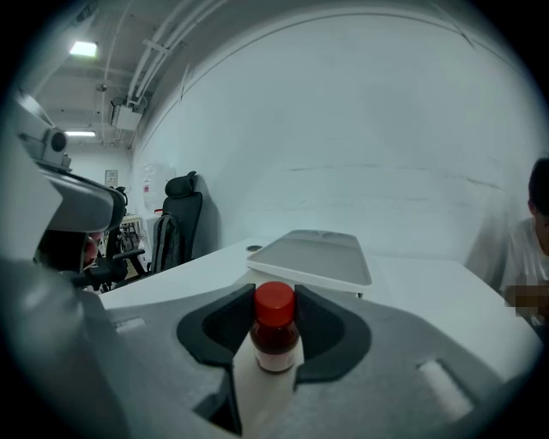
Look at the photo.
sensor-to-point at (371,126) distance - 347 mm.
depth at the point at (202,254) - 887 mm.
line length the point at (274,320) to the point at (280,187) - 504 mm.
line length the point at (211,141) to the point at (306,268) - 898 mm.
the point at (306,268) depth from viewpoint - 195 mm.
the point at (220,265)–the point at (202,254) distance - 663 mm.
the point at (211,141) depth value - 711 mm.
